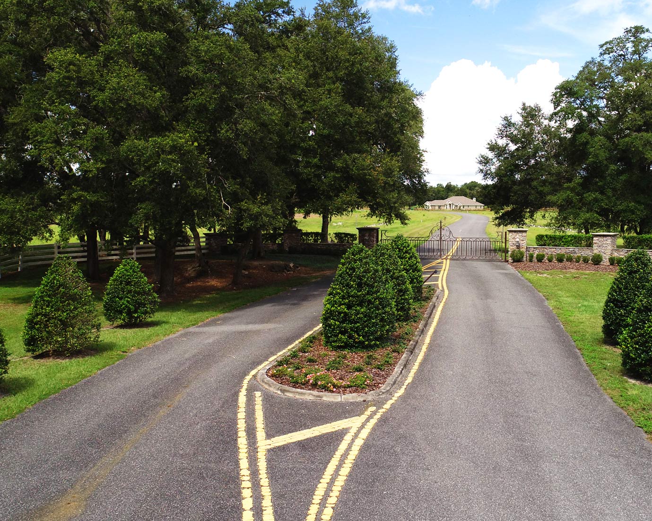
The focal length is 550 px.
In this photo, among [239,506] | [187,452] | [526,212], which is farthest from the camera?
[526,212]

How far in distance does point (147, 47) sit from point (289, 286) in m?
12.8

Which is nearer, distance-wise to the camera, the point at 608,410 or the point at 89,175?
the point at 608,410

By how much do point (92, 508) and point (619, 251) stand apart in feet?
108

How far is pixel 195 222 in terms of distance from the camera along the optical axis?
72.2 feet

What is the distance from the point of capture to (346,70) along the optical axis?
28.4 metres

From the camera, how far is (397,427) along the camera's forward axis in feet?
32.7

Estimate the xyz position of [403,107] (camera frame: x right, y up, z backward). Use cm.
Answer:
(455, 894, -3165)

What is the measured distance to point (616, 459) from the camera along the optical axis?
8495 mm

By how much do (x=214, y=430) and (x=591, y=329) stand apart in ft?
42.0

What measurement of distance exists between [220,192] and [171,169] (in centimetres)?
301

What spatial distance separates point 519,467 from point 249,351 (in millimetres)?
8588

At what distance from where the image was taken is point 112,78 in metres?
19.8

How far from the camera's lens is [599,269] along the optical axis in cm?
3150

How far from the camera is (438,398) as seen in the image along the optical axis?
11.4 m

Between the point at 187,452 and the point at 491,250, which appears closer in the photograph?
the point at 187,452

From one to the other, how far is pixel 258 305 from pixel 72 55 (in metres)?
11.4

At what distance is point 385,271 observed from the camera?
1751 centimetres

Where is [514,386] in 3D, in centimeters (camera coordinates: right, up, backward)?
(418, -279, -1205)

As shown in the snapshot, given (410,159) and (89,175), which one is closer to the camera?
(89,175)

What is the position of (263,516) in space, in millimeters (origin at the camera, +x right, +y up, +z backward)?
(-766, -3204, -7231)

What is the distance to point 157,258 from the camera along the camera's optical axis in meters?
25.9

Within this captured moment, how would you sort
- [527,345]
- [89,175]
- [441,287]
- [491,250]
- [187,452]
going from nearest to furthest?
1. [187,452]
2. [527,345]
3. [89,175]
4. [441,287]
5. [491,250]
